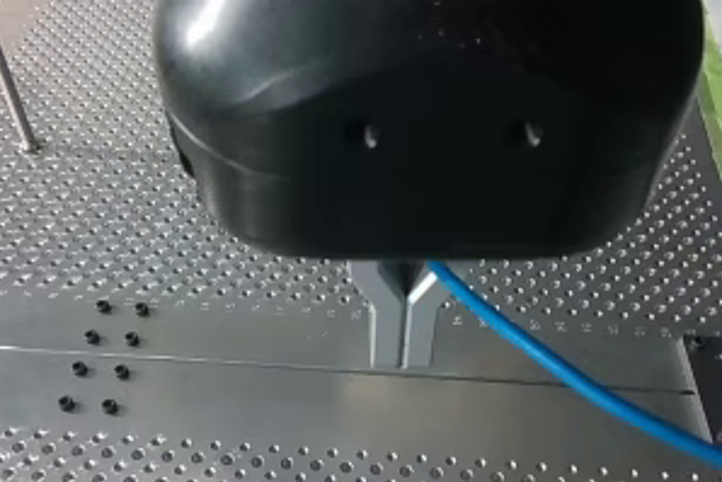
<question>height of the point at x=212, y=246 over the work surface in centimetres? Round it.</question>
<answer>Its height is 0cm.</answer>
